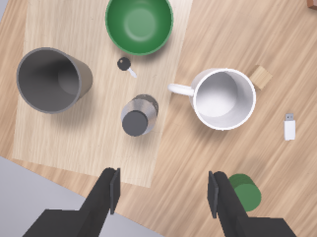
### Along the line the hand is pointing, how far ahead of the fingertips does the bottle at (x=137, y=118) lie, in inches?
About 4.9 in, forward only.

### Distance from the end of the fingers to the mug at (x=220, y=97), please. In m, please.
0.261 m from the fingertips.

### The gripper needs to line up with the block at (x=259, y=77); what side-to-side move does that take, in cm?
Something like 14.0 cm to the right.

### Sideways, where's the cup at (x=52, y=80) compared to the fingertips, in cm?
That's 18.0 cm to the left.

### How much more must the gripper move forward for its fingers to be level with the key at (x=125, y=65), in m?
0.247 m from the fingertips.

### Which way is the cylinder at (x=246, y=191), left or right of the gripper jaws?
Confirmed: right.

